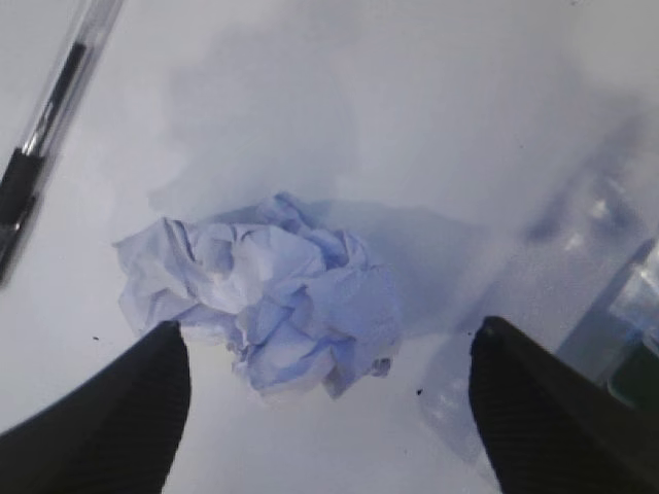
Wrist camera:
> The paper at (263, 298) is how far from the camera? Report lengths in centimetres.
13.5
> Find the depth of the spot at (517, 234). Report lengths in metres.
0.172
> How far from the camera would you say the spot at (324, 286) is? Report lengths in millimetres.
129
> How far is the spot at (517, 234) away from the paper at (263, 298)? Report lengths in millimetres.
91
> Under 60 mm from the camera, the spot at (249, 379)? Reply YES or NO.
NO.
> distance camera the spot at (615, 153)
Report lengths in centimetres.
16.2
